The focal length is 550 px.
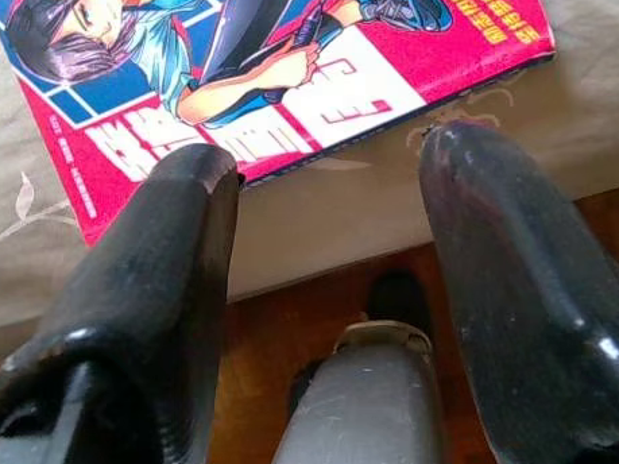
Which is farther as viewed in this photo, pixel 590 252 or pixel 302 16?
pixel 302 16

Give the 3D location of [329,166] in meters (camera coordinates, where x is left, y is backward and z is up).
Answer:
(-0.008, -0.224, 0.027)

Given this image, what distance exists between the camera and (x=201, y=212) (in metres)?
0.070

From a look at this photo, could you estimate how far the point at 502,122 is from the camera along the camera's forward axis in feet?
0.702

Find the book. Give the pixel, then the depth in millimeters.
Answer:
(254,23), 216 millimeters

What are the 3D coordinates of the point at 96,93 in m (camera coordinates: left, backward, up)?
(0.092, -0.233, 0.060)

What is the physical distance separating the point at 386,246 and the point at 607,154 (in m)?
0.099

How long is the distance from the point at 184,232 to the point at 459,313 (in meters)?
0.046

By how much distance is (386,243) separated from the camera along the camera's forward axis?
0.246 m

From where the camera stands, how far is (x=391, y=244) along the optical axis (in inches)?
9.71

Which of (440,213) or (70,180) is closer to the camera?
(440,213)

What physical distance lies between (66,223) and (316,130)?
124 millimetres

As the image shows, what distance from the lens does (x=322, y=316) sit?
2.428 feet

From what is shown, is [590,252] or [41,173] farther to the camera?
[41,173]

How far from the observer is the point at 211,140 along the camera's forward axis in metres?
0.223

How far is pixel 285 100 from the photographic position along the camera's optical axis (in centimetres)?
21.5

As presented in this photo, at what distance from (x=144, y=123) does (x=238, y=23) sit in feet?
0.188

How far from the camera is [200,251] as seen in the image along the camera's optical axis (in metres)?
0.066
